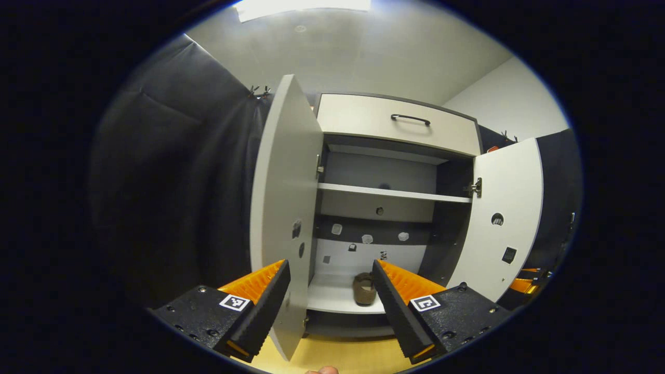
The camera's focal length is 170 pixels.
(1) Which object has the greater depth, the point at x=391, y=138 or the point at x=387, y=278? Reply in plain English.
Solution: The point at x=391, y=138, by depth.
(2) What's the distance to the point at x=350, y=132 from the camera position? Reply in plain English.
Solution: Its depth is about 0.369 metres.
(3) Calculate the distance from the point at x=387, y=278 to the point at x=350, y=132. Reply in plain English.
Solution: Approximately 0.351 metres.
